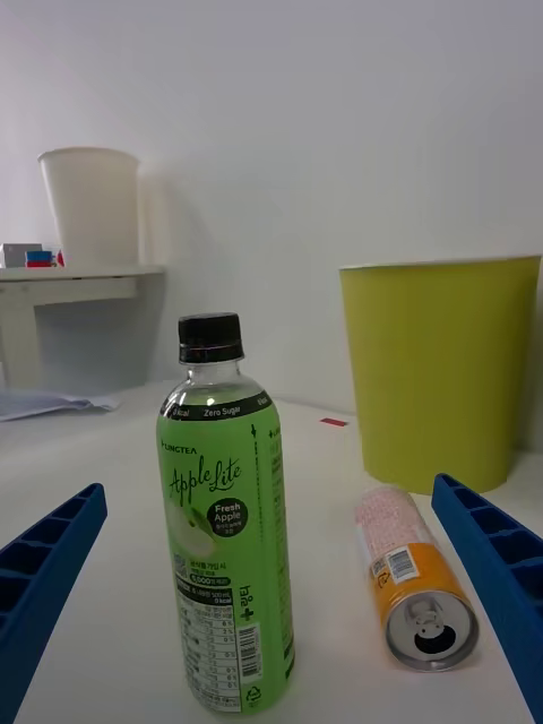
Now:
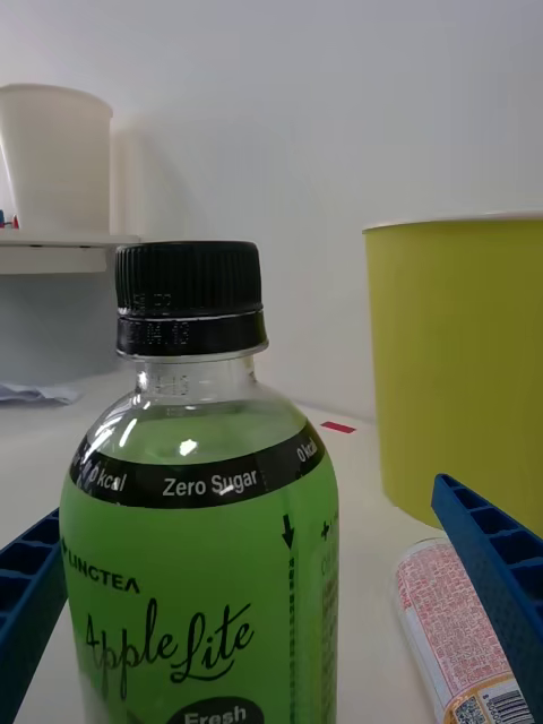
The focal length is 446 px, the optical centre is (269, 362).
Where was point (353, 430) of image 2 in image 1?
[346, 424]
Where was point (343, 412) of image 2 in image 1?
[340, 409]
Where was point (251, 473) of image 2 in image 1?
[238, 407]
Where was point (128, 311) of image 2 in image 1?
[185, 345]
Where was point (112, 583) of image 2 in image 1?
[185, 451]
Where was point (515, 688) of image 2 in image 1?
[404, 549]
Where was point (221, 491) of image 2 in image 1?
[226, 414]
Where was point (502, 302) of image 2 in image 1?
[428, 319]
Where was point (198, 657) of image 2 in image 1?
[220, 480]
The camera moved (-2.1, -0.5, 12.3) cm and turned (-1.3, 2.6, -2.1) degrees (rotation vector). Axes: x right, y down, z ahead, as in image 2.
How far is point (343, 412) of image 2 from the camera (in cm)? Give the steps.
Match in image 1: (340, 409)
Lens distortion: small
Without the rotation = (340, 409) rotated by (1.3, -2.6, 2.1) degrees = (318, 401)
Disparity in x = 318 - 343 = -25 px
Pixels from centre = 318 - 269 = 49 px
Depth = (focal length · move right - pixels from centre · move ahead) / disparity = (446 · (-2.1) - 49 · 12.3) / (-25) = (-936.6 - 602.7) / (-25) = -1539.3 / (-25) = 61.6 cm
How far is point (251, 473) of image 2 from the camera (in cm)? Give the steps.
Match in image 1: (238, 407)
Lens distortion: small
Without the rotation = (238, 407) rotated by (1.3, -2.6, 2.1) degrees = (216, 395)
Disparity in y = 395 - 473 = -78 px
Pixels from centre = 395 - 362 = 33 px
Depth = (focal length · move down - pixels from centre · move ahead) / disparity = (446 · (-0.5) - 33 · 12.3) / (-78) = (-223 - 405.9) / (-78) = -628.9 / (-78) = 8.1 cm
